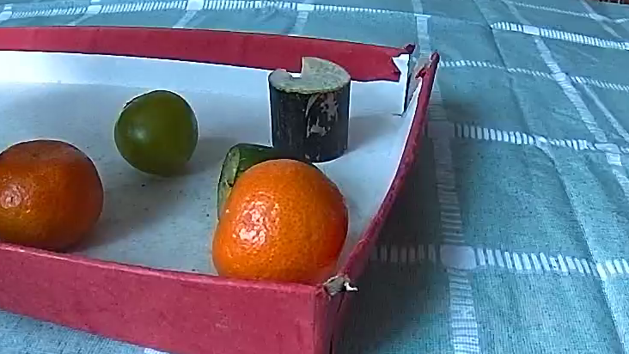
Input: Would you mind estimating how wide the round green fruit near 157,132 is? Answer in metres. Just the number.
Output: 0.035
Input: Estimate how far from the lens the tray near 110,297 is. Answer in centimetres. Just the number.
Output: 17.2
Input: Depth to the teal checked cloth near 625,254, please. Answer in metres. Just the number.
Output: 0.222
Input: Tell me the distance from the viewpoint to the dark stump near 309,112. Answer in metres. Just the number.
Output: 0.257
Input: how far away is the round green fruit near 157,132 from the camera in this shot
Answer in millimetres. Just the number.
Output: 249
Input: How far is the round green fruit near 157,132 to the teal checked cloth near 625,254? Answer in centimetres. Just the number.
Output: 19.0
